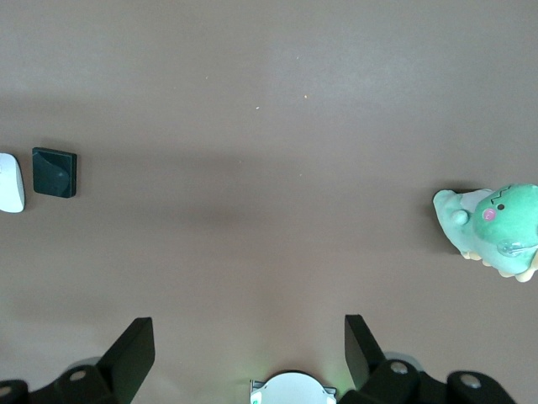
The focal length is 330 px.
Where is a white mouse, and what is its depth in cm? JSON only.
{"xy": [12, 189], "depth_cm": 60.1}
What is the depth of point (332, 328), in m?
0.666
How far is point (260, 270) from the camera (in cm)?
63.7
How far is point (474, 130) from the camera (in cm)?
54.4
